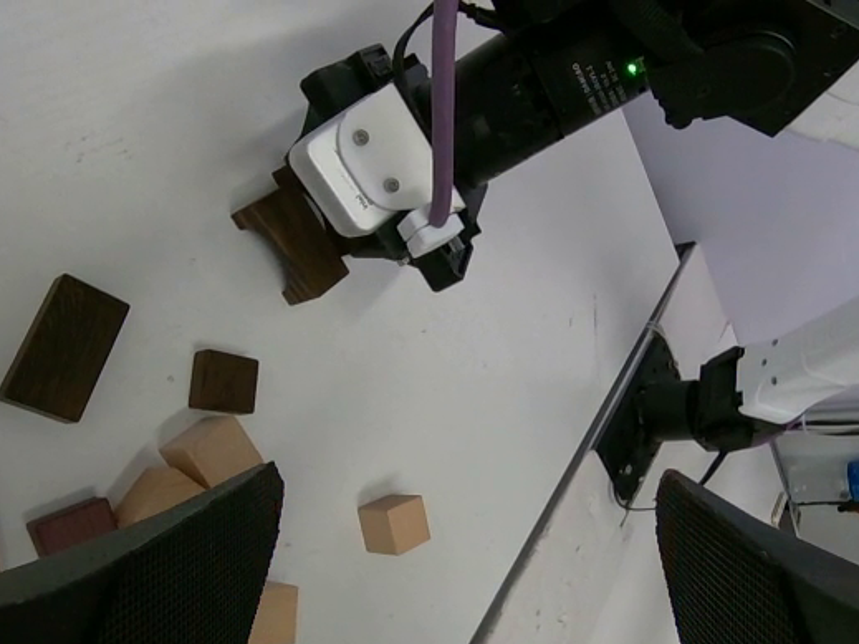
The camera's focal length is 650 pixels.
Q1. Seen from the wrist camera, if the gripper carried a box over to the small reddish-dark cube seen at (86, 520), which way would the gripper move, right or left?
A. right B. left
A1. B

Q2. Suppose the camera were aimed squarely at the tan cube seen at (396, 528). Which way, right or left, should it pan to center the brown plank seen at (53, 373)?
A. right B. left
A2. B

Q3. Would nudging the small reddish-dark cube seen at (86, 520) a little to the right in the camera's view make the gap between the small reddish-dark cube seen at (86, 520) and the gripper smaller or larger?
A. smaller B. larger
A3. A

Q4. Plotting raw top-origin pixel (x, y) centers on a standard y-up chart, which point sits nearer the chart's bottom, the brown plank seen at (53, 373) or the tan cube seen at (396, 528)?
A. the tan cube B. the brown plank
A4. B

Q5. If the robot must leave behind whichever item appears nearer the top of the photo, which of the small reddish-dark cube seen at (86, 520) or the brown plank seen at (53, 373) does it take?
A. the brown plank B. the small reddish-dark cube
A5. B

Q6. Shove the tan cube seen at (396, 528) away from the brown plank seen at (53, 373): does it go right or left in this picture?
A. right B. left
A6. A

